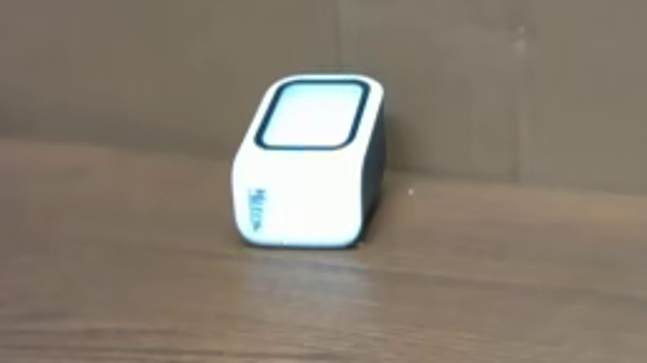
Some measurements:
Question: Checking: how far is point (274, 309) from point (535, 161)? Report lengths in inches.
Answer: About 9.8 in.

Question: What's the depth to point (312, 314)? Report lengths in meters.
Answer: About 0.494 m.

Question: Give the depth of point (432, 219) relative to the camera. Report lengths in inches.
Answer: About 23.3 in.

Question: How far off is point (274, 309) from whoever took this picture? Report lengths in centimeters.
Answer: About 50.3 cm.

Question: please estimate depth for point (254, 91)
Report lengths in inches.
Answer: About 28.8 in.

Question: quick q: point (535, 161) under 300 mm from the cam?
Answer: No.

